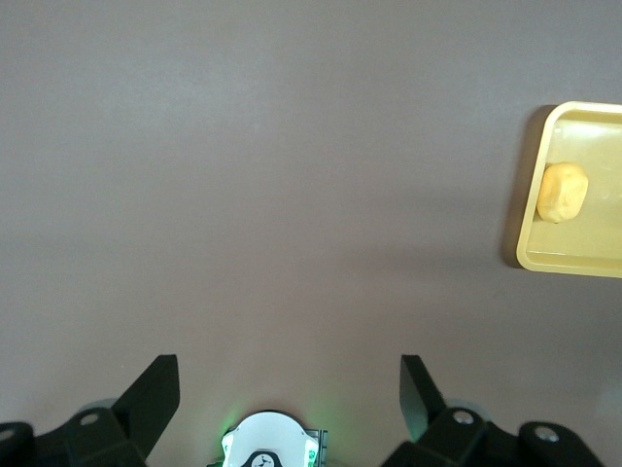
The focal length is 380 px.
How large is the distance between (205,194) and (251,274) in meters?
0.155

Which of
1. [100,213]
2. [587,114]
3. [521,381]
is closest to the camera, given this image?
[587,114]

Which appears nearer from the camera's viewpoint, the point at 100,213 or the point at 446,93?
the point at 446,93

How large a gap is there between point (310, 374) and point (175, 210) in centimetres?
37.5

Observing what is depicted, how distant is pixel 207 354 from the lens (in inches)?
27.05

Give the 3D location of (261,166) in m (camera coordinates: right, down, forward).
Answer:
(-0.083, -0.113, 0.602)

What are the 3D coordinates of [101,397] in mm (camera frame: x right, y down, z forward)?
(-408, 307, 717)

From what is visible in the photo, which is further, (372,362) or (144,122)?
(372,362)

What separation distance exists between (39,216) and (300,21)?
0.535 meters

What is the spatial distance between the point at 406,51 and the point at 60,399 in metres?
0.876

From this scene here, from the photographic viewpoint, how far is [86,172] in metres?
0.614

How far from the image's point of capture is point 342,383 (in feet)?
2.269

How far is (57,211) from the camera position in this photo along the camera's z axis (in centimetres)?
63.2

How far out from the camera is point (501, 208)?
60.7 cm

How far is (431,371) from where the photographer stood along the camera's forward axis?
0.679 metres

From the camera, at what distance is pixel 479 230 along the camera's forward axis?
2.022ft

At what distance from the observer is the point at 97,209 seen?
2.062ft
